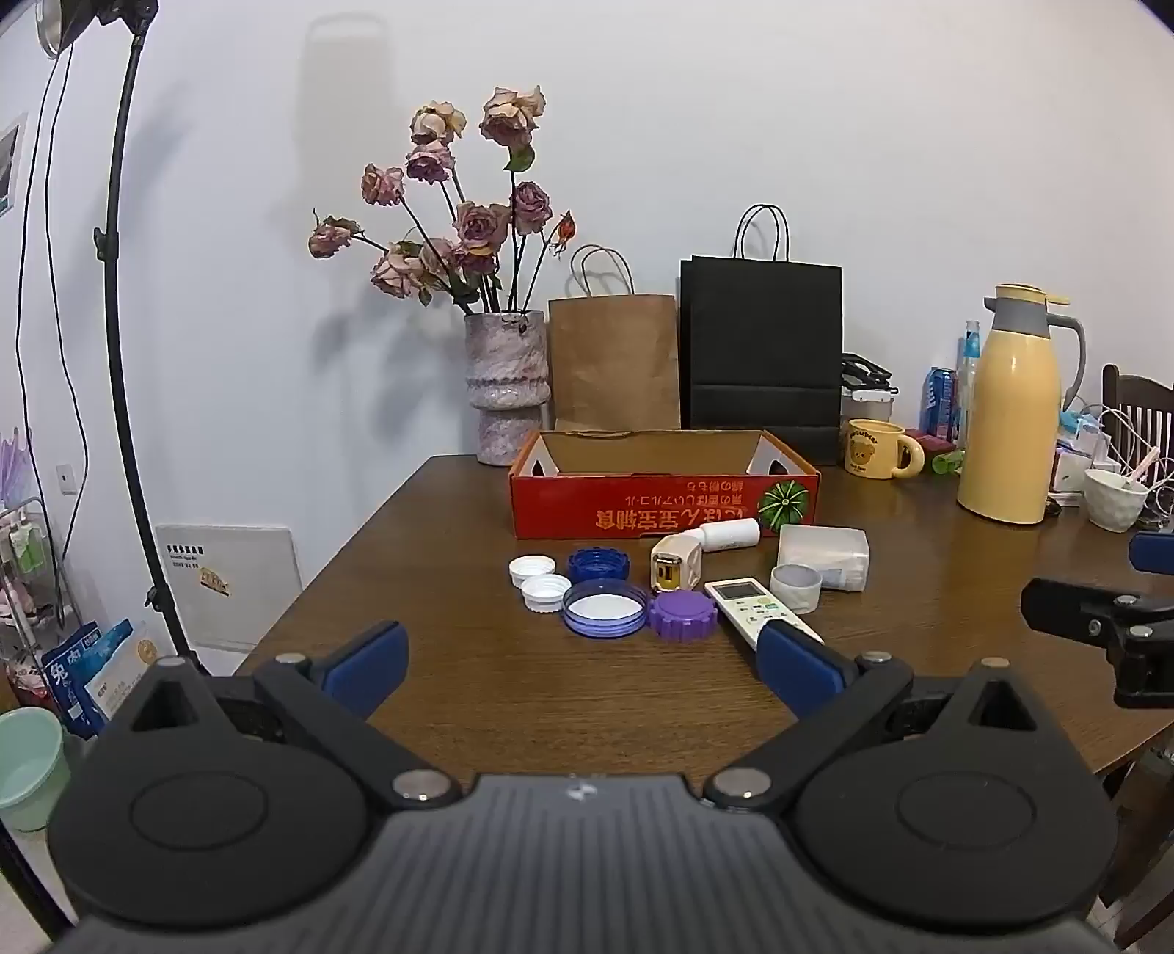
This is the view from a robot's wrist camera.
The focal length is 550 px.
To reach the blue-rimmed lid at (605, 606) starting at the yellow thermos at (1012, 412), which would be the wrong way to move in the image, right or left?

Right

If the yellow thermos at (1012, 412) were in the middle of the frame, which direction, right or left, would the camera turn to put the dark blue cap at (598, 563) there instead?

Left

If the yellow mug at (877, 447) were nudged toward the picture's centre line, which way would it travel, right or left?

Left

First claim: the dark blue cap at (598, 563) is closer to the camera than the yellow mug at (877, 447). Second claim: the yellow mug at (877, 447) is closer to the camera than the dark blue cap at (598, 563). Which should be rejected, the second claim or the first claim?

The second claim

Using screen coordinates where y increases downward, is the dy needed to move a cursor from the blue-rimmed lid at (605, 606) to the yellow thermos at (1012, 412) positive or negative?

Negative

